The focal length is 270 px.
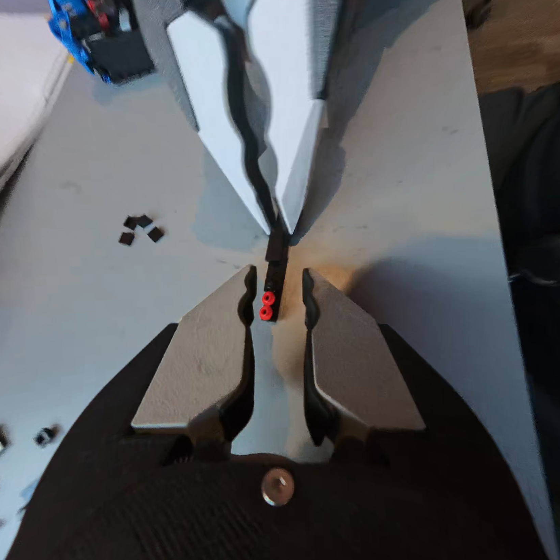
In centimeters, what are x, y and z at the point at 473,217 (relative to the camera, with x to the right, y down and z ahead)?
(10.6, -3.3, 15.2)

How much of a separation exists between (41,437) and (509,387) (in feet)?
0.823

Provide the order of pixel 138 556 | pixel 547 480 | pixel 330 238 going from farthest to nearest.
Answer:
pixel 547 480 > pixel 330 238 > pixel 138 556

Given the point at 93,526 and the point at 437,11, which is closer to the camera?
the point at 93,526

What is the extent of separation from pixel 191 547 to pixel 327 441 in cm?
10.6

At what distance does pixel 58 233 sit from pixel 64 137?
3.32 inches

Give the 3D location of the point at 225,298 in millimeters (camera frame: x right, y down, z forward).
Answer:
(-21, 8, 106)

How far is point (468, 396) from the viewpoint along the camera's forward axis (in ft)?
0.416

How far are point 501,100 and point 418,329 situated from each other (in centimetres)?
27.1

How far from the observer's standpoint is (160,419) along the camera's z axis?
6.3cm

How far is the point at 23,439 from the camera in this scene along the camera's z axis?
15.9 cm

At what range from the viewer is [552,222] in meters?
0.170

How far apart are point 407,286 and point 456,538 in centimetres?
11.9

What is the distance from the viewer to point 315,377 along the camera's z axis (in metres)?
0.074

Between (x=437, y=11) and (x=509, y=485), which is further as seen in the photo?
(x=437, y=11)

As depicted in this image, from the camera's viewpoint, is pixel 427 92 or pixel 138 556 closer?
pixel 138 556

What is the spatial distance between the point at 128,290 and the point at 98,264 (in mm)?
32

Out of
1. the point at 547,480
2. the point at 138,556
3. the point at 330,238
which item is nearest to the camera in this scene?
the point at 138,556

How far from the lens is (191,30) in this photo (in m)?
0.124

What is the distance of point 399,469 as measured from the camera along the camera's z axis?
5.3 centimetres

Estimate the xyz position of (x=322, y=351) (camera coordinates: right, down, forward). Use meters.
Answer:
(0.013, 0.022, 0.082)

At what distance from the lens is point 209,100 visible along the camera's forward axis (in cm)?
13.5

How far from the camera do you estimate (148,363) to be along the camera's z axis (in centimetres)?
7.8
